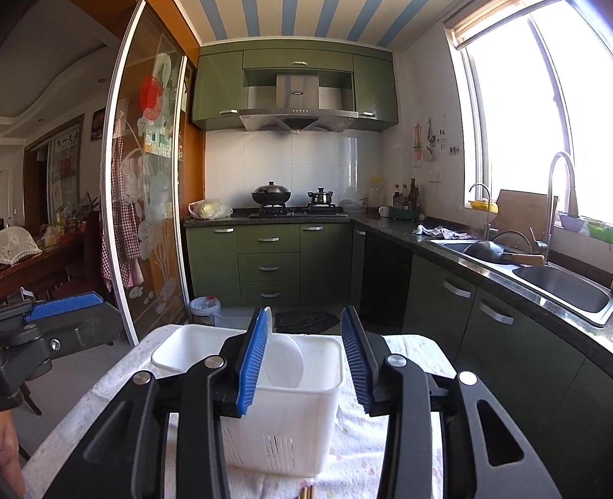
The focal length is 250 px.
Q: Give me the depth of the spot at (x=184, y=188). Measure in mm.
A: 1729
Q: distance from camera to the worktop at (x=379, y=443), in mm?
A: 216
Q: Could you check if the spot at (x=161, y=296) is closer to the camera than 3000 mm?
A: Yes
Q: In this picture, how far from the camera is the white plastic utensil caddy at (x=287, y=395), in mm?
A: 135
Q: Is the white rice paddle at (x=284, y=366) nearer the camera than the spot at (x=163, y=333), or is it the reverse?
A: white rice paddle at (x=284, y=366)
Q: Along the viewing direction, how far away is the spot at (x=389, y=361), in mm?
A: 73
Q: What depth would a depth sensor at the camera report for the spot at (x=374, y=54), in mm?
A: 1673
